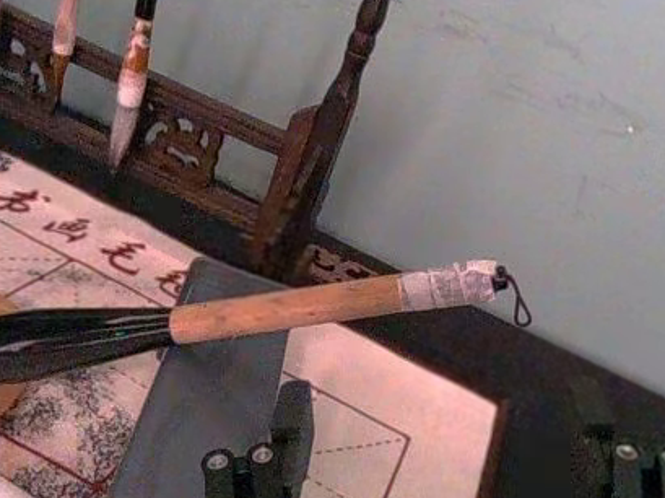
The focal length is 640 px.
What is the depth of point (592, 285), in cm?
42.4
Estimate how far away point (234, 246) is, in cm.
40.2
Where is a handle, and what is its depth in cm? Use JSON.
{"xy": [467, 282], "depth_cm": 21.1}
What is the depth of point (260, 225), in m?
0.32
